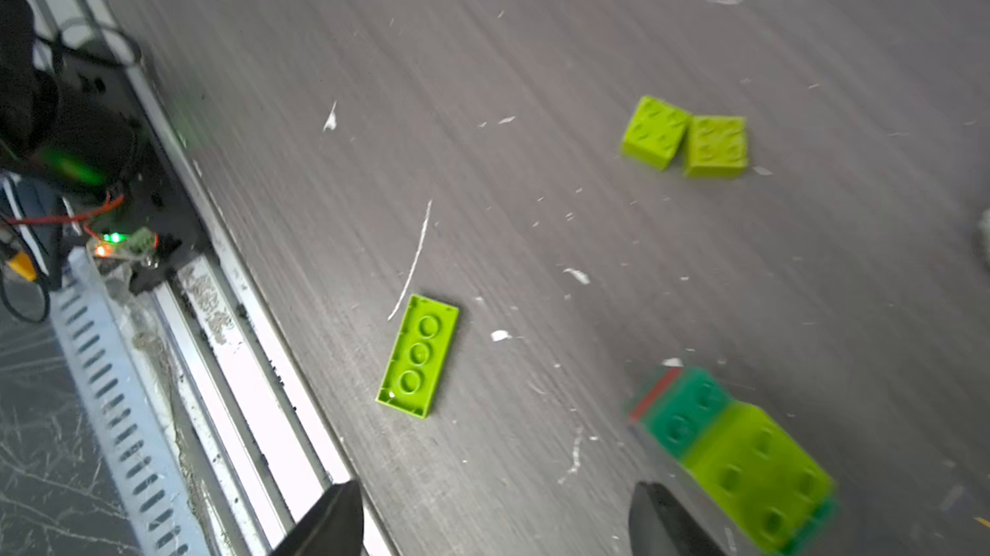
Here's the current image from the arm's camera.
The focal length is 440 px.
- Left or right of the gripper: the lime brick at (429, 320)?
- left
- In the direction the gripper is pointing, how far off is the lime brick at (429, 320)? Report lengths in metres. Round it.
- 0.17 m
